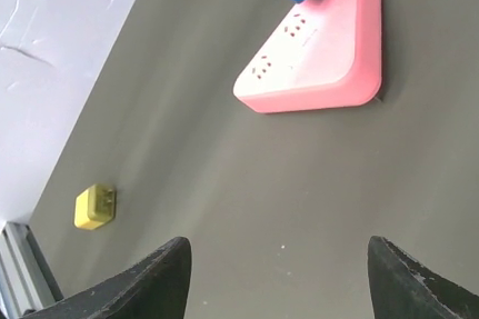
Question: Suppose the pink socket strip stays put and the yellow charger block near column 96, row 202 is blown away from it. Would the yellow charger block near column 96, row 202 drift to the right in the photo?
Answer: No.

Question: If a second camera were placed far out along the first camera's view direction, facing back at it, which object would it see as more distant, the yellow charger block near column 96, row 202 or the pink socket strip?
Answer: The pink socket strip.

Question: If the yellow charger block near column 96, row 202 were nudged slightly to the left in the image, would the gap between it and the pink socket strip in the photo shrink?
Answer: No.

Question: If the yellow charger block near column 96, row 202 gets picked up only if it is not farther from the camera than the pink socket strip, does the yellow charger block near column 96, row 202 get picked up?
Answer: No.

